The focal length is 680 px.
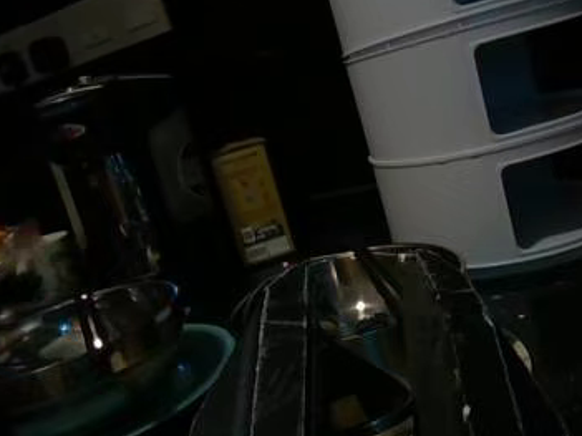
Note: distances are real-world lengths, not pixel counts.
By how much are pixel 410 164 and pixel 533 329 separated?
0.606ft

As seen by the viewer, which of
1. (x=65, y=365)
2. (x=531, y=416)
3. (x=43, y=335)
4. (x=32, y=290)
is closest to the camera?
(x=531, y=416)

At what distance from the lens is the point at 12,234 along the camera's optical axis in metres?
0.919

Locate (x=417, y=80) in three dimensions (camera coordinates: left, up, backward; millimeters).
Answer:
(-105, 114, -552)

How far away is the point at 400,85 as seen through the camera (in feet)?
1.856

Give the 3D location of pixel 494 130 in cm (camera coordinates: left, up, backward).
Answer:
(-17.1, 7.4, -55.6)

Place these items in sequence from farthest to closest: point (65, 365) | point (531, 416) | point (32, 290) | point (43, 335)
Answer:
point (32, 290) > point (43, 335) > point (65, 365) > point (531, 416)

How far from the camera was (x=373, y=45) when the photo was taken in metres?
0.570

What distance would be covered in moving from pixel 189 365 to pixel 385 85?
28.4 centimetres

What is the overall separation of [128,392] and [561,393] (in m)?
0.280

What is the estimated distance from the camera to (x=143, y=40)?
3.016 ft

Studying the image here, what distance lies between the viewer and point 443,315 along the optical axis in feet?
0.262

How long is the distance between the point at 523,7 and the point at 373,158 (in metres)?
0.189

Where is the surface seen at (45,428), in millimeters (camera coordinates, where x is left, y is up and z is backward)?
(161, -138, -451)

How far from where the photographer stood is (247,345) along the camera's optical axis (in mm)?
81

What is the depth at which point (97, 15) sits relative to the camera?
934 mm

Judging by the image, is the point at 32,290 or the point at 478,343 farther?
the point at 32,290

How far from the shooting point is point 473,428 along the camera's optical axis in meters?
0.066

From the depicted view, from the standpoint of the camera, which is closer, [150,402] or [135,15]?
[150,402]

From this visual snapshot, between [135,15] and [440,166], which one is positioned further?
[135,15]

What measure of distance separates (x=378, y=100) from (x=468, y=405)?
1.771ft

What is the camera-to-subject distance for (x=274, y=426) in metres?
0.069
